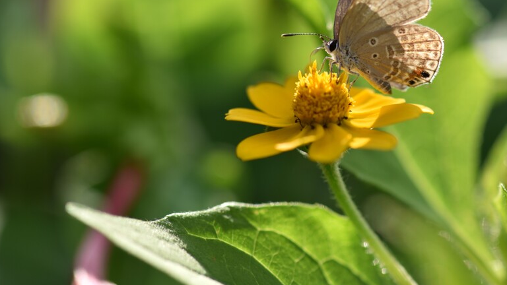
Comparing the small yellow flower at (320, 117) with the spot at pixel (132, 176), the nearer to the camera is the small yellow flower at (320, 117).
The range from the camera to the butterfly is 15cm.
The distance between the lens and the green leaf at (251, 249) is 13cm.
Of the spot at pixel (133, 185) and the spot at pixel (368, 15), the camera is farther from the spot at pixel (133, 185).
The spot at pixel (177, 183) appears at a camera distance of 20cm.
